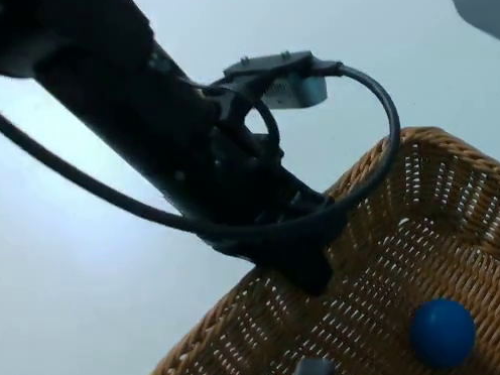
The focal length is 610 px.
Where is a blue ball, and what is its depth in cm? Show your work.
Pixel: (443, 327)
Edge pixels: (442, 298), (442, 367)
Apparent size = 367 - 298 = 69 px
Real size: about 4.8 cm
Depth = focal length * real size / apparent size = 610 * 4.8 / 69 = 42.4 cm
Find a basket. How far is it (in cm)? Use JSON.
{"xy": [458, 228], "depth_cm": 52.3}
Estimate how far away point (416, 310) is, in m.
0.46
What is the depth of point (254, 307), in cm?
41.3
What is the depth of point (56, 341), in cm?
49.4
